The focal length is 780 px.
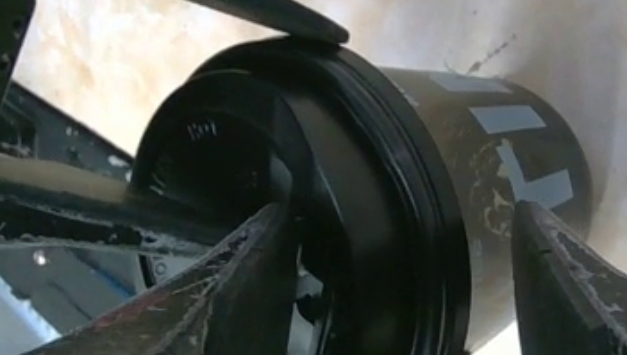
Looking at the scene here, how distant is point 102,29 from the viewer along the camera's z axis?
39.2 cm

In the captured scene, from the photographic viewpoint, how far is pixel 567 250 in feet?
0.370

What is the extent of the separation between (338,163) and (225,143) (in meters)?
0.030

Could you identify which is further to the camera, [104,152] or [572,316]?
[104,152]

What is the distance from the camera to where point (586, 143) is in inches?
8.23

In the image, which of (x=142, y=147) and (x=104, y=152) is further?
(x=104, y=152)

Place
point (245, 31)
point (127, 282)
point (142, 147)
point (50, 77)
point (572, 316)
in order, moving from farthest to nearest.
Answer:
point (50, 77)
point (127, 282)
point (245, 31)
point (142, 147)
point (572, 316)

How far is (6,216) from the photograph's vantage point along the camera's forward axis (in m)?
0.140

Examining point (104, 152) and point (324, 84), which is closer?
point (324, 84)

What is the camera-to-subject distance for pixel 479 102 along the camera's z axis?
0.177 m

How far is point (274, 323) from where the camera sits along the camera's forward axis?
0.127m

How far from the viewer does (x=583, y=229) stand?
204mm

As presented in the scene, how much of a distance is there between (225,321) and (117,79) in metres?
0.311

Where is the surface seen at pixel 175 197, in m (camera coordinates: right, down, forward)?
(-0.029, 0.004, 0.171)

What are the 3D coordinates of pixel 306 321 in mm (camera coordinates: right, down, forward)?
(-1, 27, 147)

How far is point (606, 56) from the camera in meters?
0.201

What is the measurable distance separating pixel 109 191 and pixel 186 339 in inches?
2.97

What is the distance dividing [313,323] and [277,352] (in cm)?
1.7

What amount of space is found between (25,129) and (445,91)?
344 millimetres

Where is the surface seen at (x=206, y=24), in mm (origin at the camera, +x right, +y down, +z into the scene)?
(-44, -65, 331)

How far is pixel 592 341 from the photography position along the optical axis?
0.082m

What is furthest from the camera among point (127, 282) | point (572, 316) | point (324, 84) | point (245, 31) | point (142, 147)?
point (127, 282)

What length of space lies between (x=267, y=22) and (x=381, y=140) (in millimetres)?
34
